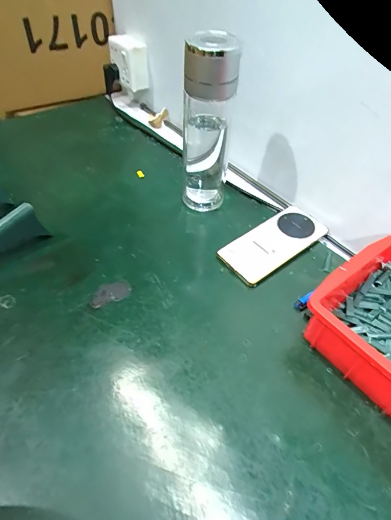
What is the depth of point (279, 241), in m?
0.50
